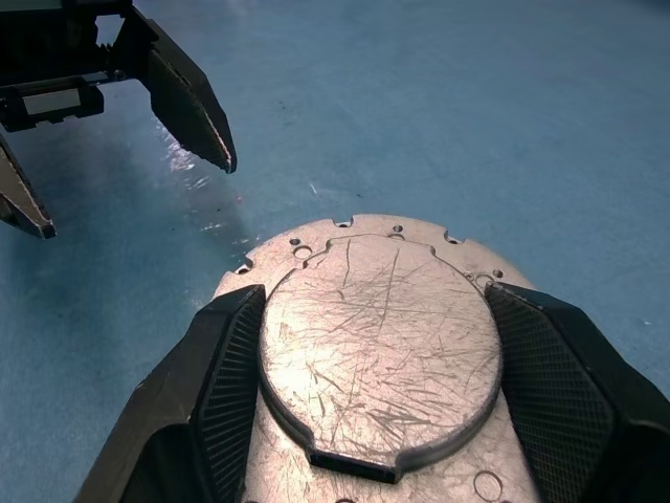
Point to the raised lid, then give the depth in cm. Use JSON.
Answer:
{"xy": [379, 341], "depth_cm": 9.0}

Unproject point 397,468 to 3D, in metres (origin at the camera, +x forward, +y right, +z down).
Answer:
(0.072, 0.012, 0.038)

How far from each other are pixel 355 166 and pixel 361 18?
22.6 centimetres

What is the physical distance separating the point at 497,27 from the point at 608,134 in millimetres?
171

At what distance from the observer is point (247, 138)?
0.242 m

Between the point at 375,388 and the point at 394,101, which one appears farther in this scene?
the point at 394,101

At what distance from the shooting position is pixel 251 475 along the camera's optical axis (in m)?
0.077

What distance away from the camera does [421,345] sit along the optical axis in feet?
0.291

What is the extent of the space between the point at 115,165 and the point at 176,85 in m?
0.099

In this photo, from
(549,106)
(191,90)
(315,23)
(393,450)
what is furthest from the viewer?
(315,23)

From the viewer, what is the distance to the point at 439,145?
0.237m

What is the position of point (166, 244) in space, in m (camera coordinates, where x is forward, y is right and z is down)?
(0.183, -0.072, -0.003)

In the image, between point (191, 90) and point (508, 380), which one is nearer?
point (508, 380)

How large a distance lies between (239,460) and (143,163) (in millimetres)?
192

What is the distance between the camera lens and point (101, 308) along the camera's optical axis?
0.159 metres

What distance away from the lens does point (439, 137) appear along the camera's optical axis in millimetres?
242

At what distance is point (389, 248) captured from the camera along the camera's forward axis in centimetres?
11.0

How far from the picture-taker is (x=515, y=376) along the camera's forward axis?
0.084 meters
